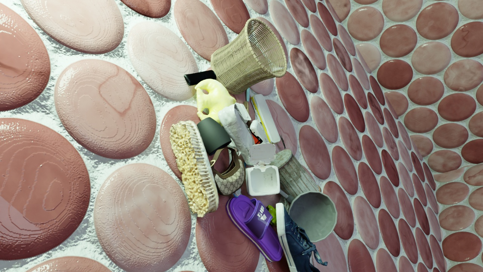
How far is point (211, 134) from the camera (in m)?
1.04
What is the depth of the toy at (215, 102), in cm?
115.0
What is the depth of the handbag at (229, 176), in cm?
104.1
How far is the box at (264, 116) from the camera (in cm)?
137.7
